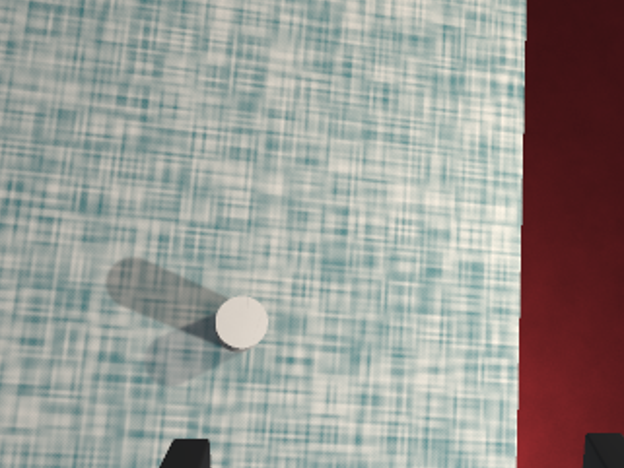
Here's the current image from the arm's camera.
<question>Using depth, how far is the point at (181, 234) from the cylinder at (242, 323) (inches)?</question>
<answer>3.3 in</answer>
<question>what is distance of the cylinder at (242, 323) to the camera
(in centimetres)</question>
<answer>41.7 cm</answer>
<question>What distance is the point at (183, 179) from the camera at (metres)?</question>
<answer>0.478 m</answer>
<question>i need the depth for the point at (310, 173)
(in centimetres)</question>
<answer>48.9 cm</answer>
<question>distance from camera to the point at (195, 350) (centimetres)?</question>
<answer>45.8 cm</answer>
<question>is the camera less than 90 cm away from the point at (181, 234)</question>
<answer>yes</answer>
